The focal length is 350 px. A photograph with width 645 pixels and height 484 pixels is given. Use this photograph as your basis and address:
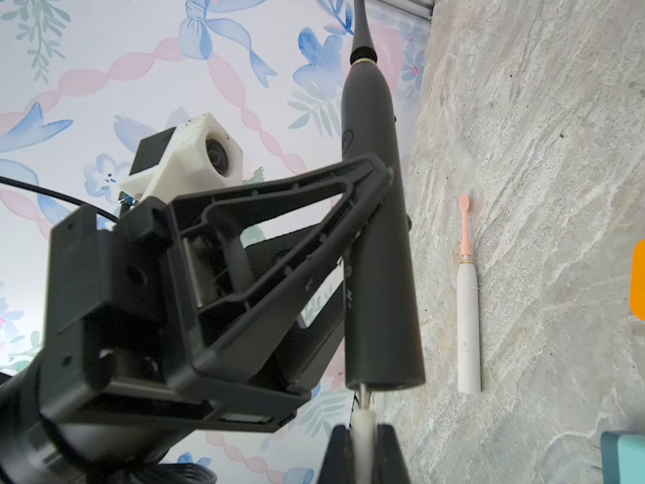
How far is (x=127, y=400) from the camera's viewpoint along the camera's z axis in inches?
4.06

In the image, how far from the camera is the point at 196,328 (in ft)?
0.34

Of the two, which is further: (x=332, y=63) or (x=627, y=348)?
(x=332, y=63)

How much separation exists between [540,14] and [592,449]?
1.281 feet

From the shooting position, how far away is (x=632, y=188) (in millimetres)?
230

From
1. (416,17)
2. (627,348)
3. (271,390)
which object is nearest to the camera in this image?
(271,390)

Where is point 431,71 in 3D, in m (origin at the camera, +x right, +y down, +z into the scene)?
(0.188, -0.273, 0.578)

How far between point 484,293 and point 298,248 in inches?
13.02

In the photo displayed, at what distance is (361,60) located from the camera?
0.532 feet

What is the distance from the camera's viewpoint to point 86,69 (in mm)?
582

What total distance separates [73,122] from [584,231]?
686 mm

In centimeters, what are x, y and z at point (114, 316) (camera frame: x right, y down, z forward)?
(-5.4, 1.9, 10.1)

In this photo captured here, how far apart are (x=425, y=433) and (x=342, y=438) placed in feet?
1.44

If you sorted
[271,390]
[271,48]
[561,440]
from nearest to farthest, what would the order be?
[271,390] < [561,440] < [271,48]

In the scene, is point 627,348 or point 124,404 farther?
point 627,348

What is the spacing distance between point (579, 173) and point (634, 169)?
45 mm

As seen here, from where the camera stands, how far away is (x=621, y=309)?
227mm

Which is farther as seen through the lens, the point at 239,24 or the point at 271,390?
the point at 239,24

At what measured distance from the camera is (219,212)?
0.13 m

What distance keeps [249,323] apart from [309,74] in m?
0.63

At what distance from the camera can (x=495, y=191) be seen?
14.99 inches

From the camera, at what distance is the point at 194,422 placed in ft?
0.39

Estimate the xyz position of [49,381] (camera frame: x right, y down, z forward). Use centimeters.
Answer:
(-6.3, 3.1, 9.1)
